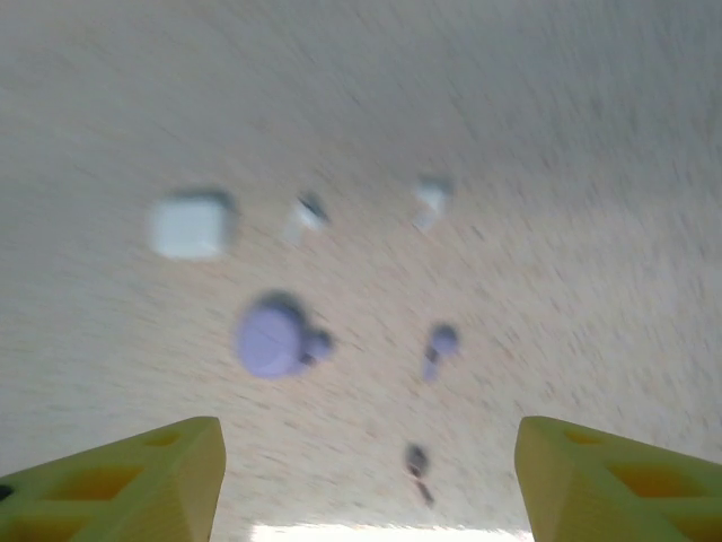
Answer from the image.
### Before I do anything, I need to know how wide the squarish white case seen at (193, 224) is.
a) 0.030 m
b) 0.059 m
b

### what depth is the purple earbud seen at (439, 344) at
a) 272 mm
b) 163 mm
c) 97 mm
a

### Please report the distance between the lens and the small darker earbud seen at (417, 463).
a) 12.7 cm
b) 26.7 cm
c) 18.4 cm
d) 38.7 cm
b

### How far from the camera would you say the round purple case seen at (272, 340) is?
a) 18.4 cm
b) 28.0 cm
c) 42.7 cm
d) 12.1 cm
b

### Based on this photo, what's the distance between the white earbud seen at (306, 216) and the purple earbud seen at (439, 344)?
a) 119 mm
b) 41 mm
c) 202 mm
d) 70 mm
a

